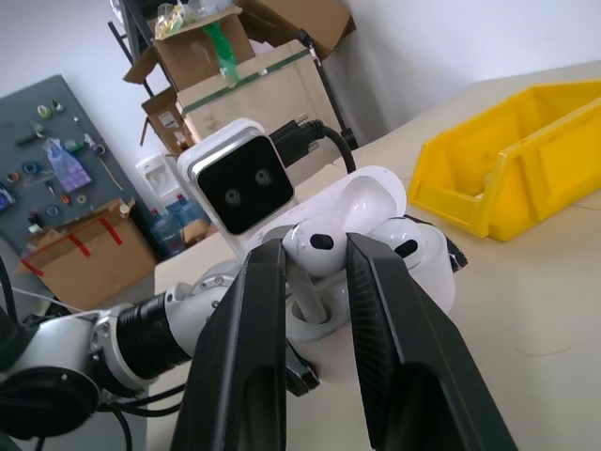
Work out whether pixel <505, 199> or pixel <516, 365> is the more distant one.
pixel <505, 199>
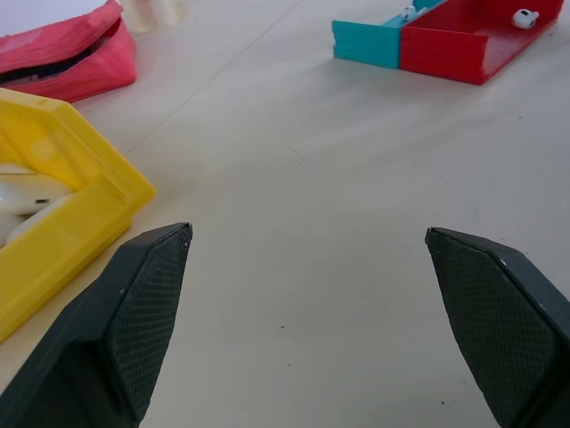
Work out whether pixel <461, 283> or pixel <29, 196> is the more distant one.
pixel <29, 196>
